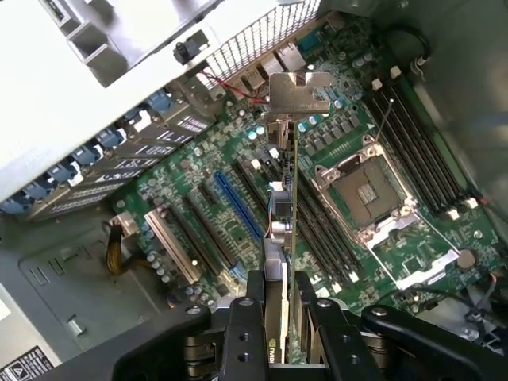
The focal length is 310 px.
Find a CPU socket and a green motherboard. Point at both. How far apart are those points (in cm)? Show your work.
CPU socket: at (367, 194), depth ≈ 31.5 cm
Green motherboard: at (233, 148), depth ≈ 31.7 cm
Offset in the image plane ≈ 14.3 cm
Depth offset = 31.7 - 31.5 = 0.2 cm
Straight-line distance = √(offset in the image plane² + depth offset²) = √(14.3² + 0.2²) = 14.3 cm
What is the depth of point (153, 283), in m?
0.328
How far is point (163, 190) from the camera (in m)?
0.326
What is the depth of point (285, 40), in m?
0.271
